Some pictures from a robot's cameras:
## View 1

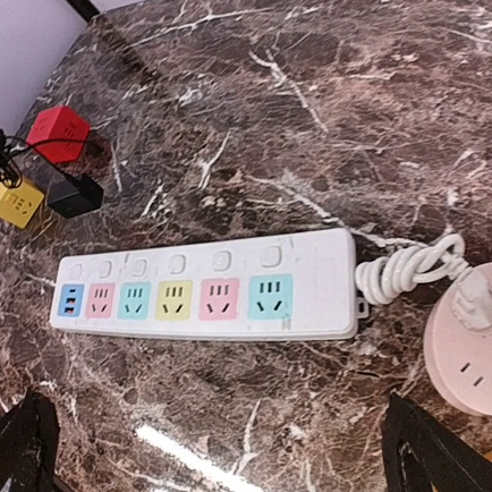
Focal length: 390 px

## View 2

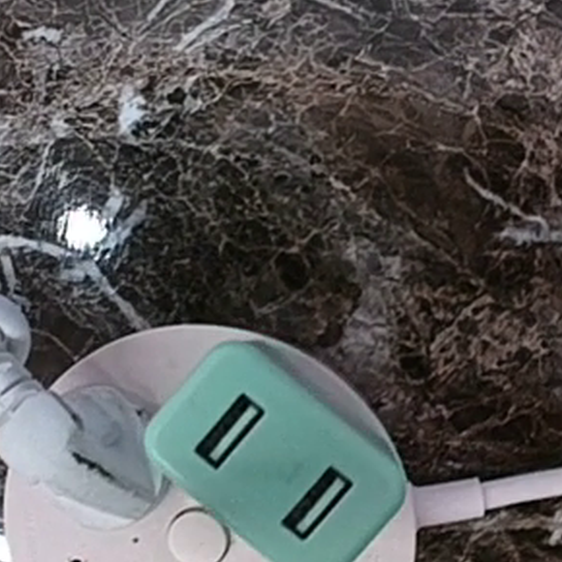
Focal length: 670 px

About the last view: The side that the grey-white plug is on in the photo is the left.
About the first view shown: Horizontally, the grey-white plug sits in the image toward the right.
